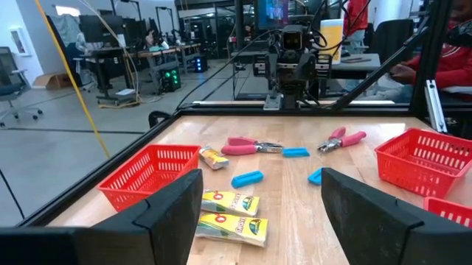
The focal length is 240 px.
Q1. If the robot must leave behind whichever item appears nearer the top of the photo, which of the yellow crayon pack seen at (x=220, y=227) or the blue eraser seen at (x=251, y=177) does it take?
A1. The yellow crayon pack.

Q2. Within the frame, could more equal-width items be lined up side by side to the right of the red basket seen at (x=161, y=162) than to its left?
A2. Yes.

